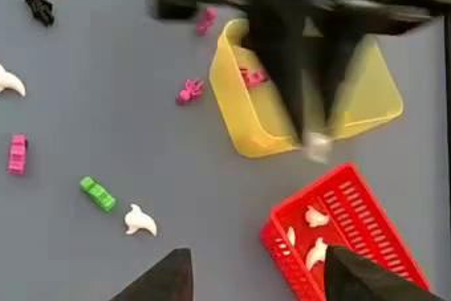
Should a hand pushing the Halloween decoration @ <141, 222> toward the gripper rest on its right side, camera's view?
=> no
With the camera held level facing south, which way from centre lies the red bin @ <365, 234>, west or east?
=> west
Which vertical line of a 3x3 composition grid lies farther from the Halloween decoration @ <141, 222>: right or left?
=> right
